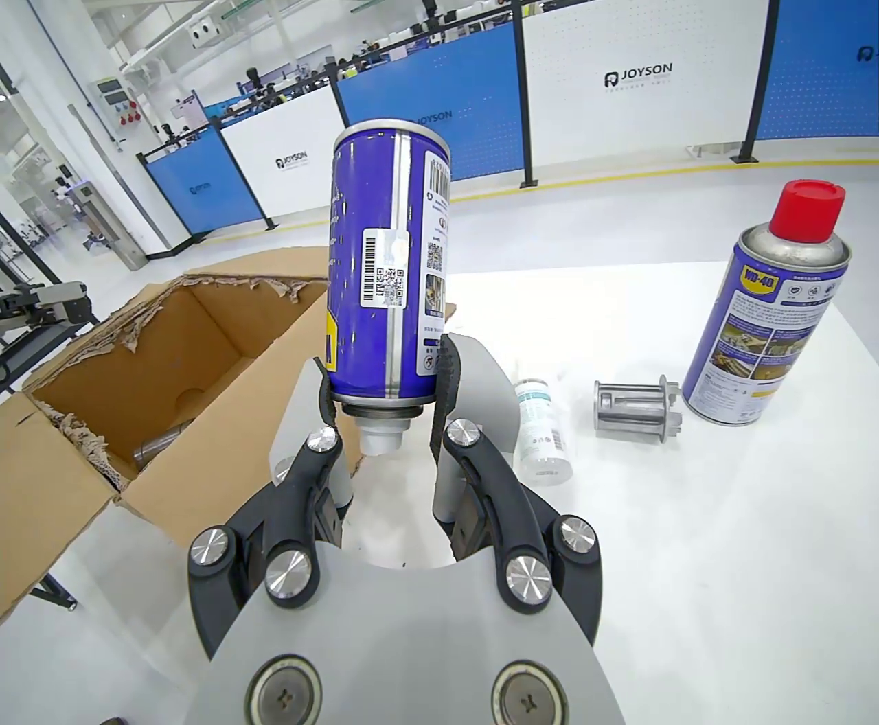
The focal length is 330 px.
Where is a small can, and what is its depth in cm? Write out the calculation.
Location: (389, 210)
Edge pixels: (382, 451), (392, 119)
Size in pixels = √((392 − 382)² + (451 − 119)²) = 332 px
Physical size ≈ 11.1 cm
Depth = focal length × physical size / size in pixels = 330 × 11.1 / 332 = 11.0 cm
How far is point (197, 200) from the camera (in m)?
3.892
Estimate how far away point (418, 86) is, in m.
2.390
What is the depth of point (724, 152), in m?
2.028
